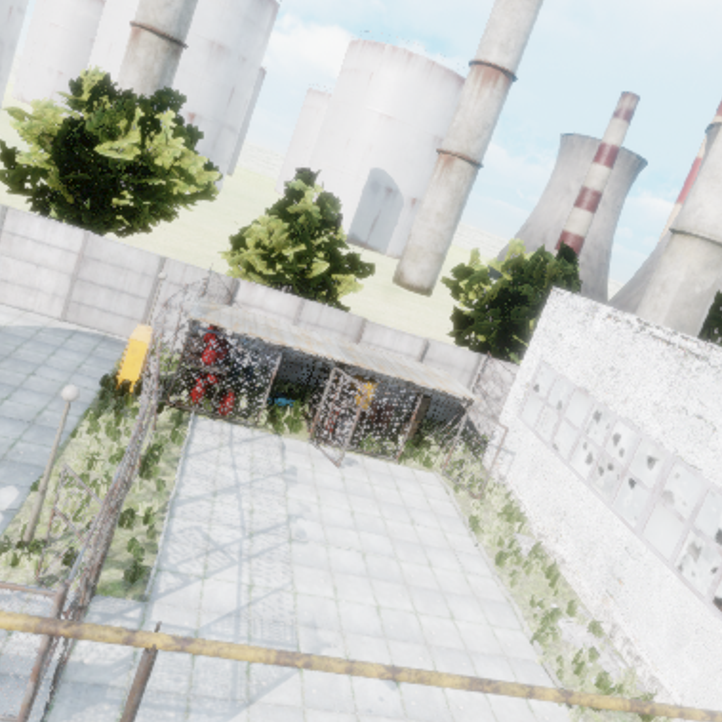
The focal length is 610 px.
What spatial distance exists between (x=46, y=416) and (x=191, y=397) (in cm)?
458

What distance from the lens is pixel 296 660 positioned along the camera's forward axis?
19.5 ft

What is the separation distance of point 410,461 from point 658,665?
10.6m

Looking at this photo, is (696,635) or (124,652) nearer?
(124,652)

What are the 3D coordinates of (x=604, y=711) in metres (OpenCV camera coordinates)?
(5.44, 7.67, 13.97)

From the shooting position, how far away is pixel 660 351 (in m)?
17.4

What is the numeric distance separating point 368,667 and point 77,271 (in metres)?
22.3

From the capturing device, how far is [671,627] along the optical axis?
14.9m

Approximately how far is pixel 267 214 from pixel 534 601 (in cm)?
1839

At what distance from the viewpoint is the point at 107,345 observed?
24.1 metres

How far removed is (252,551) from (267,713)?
173 inches

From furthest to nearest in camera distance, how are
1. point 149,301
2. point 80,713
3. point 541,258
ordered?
point 541,258
point 149,301
point 80,713

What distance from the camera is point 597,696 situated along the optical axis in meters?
6.83

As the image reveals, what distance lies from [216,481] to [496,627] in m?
8.26

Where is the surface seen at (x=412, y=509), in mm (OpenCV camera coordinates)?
(1695, 4601, 19781)

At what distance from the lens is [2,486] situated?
14291 mm

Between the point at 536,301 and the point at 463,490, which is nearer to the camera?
the point at 463,490

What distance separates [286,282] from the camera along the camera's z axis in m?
27.7

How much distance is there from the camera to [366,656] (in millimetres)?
13124

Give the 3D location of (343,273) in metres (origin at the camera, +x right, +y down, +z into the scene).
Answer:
(-0.73, -4.17, 28.09)

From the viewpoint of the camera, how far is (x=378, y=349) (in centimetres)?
2723

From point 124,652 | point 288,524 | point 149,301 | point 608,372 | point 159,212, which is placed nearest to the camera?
point 124,652

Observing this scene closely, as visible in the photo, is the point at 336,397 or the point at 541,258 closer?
the point at 336,397
